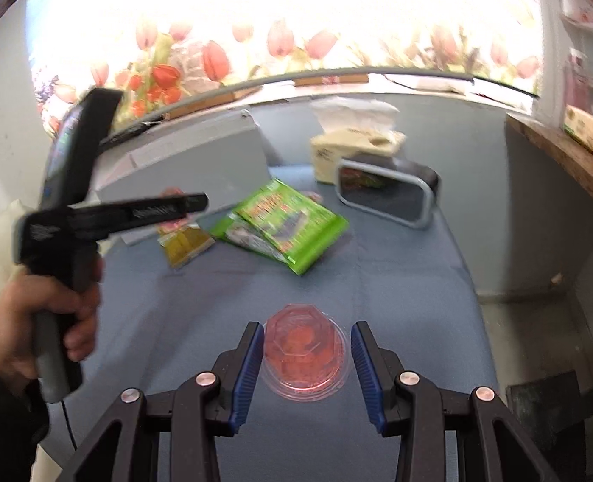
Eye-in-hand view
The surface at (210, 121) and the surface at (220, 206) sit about 9.1 inches from each other.
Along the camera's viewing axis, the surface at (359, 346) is 3.7 inches out.
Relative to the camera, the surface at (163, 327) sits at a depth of 9.9 inches.
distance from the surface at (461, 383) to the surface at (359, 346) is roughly 5.7 inches
